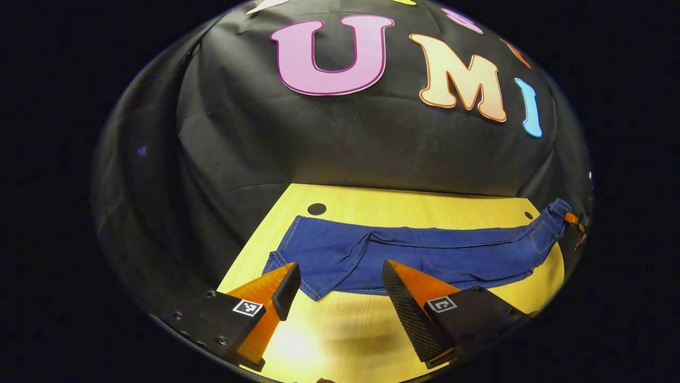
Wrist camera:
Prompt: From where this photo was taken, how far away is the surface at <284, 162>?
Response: About 533 millimetres.

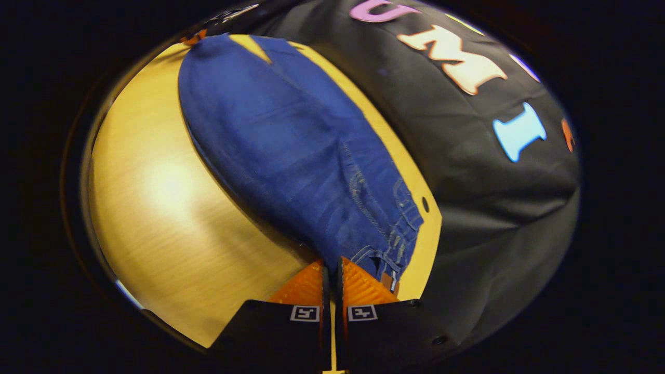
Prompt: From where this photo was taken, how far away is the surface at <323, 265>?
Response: About 133 millimetres.

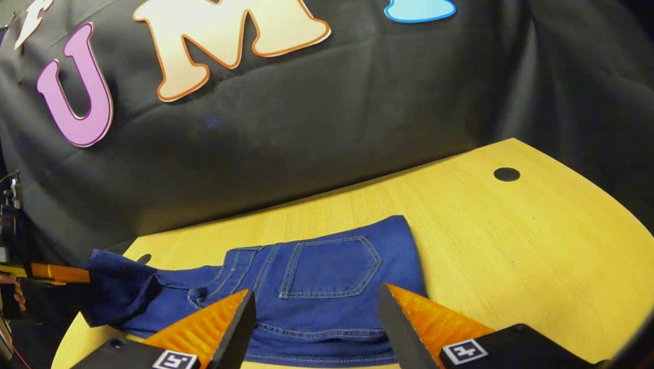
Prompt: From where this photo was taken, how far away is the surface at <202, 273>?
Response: About 371 millimetres.

